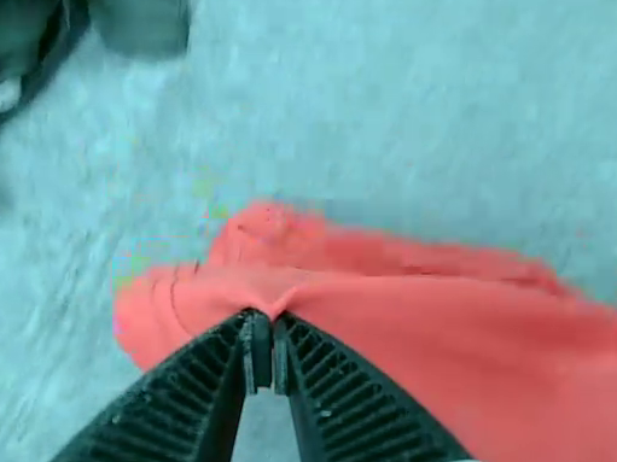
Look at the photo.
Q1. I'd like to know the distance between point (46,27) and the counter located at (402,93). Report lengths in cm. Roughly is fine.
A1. 19 cm

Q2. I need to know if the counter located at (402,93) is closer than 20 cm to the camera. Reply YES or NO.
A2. NO

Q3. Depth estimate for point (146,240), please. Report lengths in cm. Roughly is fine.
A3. 30 cm

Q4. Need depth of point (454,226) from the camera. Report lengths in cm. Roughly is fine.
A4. 32 cm

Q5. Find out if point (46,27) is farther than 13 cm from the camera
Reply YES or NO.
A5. YES

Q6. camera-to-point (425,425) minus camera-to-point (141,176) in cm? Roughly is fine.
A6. -21 cm

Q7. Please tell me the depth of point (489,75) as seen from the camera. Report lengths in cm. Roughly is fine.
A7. 32 cm

